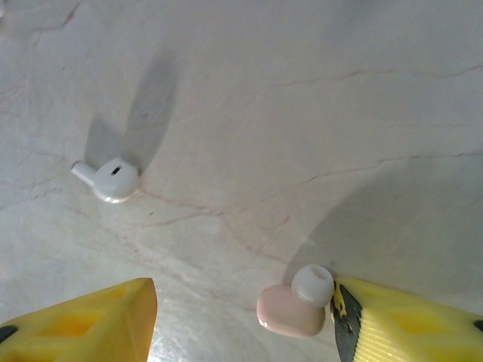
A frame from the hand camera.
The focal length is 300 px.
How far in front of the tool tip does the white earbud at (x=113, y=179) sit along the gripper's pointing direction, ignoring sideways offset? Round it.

~0.03 m

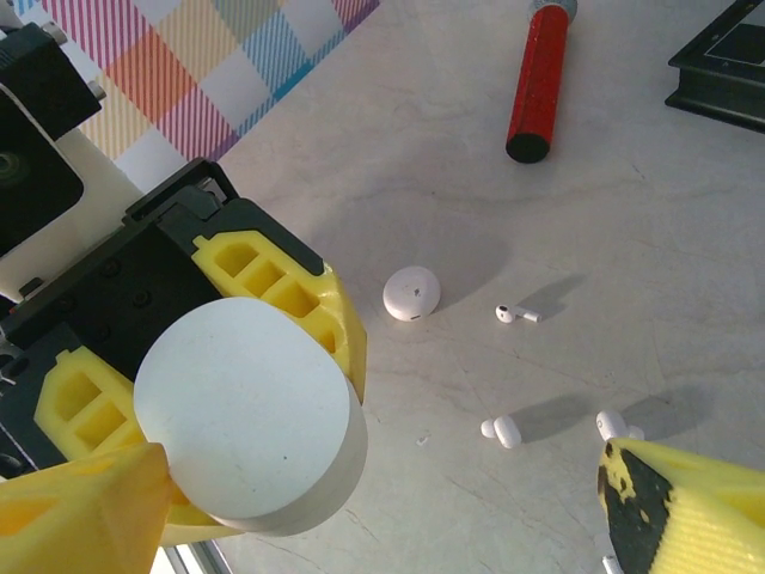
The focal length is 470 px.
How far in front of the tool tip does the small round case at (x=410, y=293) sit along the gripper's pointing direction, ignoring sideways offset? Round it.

~0.28 m

